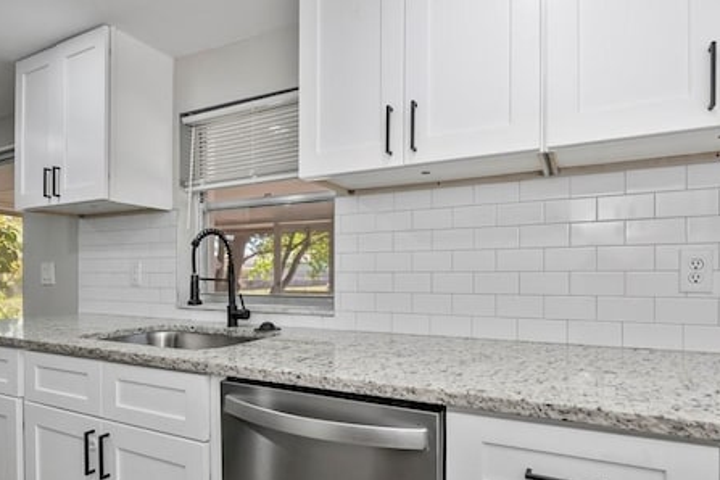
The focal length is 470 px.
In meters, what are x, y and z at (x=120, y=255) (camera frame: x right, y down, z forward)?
(-1.31, 0.09, 2.63)

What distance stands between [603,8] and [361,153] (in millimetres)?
751

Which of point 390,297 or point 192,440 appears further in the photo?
point 390,297

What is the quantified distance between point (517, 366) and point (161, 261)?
6.39 feet

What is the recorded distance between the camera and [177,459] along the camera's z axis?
1.32 metres

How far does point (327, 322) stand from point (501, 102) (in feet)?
3.61

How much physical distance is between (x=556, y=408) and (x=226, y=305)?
1815mm

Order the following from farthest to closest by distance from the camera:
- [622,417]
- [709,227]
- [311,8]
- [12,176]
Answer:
[12,176], [311,8], [709,227], [622,417]

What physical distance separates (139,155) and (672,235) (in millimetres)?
2231

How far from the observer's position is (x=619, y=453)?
0.79 m

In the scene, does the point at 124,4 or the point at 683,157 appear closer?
the point at 683,157

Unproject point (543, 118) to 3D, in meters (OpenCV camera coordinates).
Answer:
(0.49, -0.32, 1.25)

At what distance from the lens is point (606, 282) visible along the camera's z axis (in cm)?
141

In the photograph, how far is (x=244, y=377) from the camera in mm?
1219

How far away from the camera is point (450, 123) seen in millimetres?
1370

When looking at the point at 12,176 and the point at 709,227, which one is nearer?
the point at 709,227

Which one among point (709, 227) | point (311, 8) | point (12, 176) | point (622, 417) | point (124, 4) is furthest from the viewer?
point (12, 176)

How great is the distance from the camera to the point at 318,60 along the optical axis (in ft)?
5.25

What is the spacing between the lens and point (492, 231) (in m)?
1.61

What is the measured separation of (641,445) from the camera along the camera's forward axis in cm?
78

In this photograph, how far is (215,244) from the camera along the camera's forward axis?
8.12ft

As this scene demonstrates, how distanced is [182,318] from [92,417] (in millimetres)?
849

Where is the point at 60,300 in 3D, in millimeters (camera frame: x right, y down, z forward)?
(-1812, 373, 2903)
